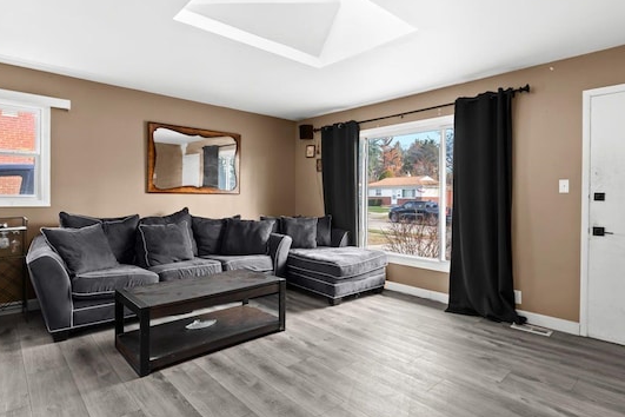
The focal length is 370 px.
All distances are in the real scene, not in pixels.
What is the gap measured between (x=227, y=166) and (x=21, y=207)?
2.36m

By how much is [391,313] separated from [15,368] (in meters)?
3.05

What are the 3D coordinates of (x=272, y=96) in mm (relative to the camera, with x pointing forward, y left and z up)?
(4532, 499, 1400)

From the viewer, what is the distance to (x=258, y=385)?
227 cm

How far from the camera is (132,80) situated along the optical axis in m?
3.93

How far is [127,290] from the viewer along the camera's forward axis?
9.22 feet

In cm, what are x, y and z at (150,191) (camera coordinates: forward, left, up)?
(440, 196, 21)

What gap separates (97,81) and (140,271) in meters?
2.21

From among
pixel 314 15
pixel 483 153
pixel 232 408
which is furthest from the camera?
pixel 483 153

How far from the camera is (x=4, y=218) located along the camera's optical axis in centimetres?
346

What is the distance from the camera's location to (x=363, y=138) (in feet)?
16.7

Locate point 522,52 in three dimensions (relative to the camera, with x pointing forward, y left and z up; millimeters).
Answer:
(3150, -1787, 1333)

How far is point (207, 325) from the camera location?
10.1ft

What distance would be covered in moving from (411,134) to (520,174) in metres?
1.41

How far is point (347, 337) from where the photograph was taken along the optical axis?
3.09 meters

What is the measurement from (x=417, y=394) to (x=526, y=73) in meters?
3.05

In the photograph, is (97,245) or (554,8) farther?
(97,245)

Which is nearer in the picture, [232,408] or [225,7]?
[232,408]

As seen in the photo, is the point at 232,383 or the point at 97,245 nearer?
the point at 232,383

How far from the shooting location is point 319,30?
3.22 metres

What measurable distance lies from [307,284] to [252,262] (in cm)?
69

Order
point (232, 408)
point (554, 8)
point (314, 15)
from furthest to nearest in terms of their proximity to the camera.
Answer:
point (314, 15)
point (554, 8)
point (232, 408)

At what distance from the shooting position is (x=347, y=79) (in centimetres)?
391
